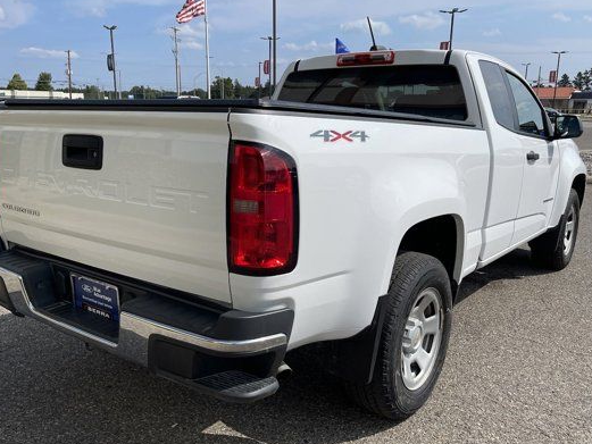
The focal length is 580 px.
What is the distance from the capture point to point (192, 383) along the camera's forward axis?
2.18 meters

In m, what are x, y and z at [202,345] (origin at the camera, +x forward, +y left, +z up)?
(2.11, 0.34, -0.45)

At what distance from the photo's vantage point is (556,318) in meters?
4.49

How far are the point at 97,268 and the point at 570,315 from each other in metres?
3.64

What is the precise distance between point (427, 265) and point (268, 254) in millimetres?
1112

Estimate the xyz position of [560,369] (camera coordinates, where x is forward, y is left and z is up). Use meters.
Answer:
(3.61, -1.63, -0.91)

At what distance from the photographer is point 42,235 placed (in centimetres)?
288

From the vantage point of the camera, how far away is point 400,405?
285 centimetres

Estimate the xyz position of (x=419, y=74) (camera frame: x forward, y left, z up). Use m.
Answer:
(3.98, -0.84, 1.01)

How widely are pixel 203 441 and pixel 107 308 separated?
0.80 metres

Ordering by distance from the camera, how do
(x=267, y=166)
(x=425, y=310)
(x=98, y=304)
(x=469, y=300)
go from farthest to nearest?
(x=469, y=300)
(x=425, y=310)
(x=98, y=304)
(x=267, y=166)

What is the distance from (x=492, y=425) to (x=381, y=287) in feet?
3.35

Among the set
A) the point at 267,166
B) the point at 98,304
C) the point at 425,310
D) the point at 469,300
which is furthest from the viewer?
the point at 469,300

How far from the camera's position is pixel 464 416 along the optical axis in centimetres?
305

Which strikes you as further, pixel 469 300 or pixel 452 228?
pixel 469 300

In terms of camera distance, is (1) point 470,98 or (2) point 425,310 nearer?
(2) point 425,310

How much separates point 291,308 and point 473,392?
1.61m

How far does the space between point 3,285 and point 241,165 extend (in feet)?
5.25

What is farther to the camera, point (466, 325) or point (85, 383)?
point (466, 325)

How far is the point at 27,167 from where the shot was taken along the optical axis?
2849 millimetres

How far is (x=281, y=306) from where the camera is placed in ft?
7.19

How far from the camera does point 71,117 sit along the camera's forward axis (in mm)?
2611

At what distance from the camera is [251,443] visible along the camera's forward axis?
2.79 m
